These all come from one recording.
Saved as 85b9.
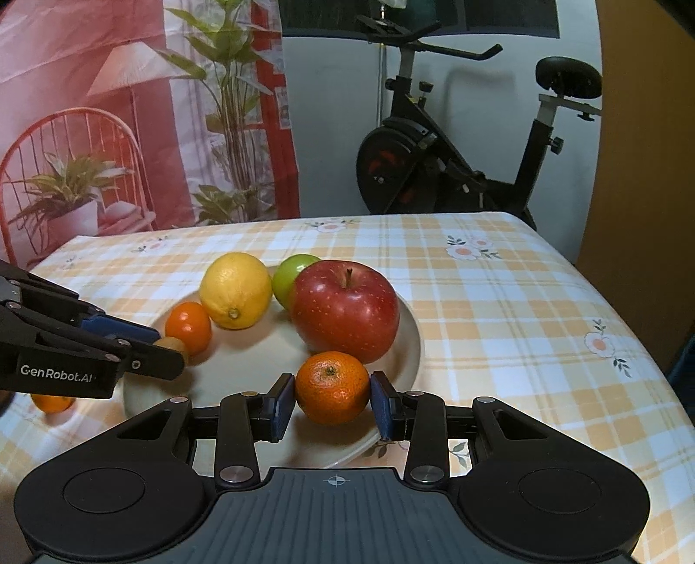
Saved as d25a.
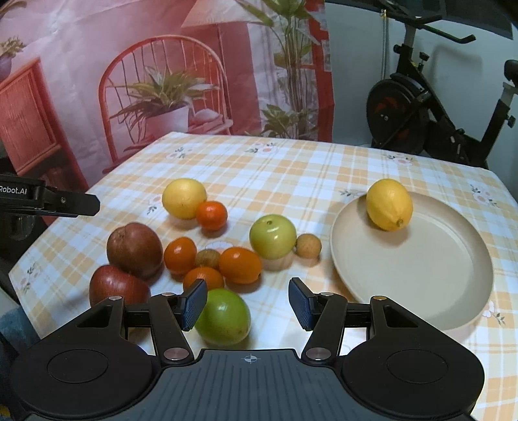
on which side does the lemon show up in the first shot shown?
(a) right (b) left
(b)
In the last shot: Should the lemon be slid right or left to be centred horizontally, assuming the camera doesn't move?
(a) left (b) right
(a)
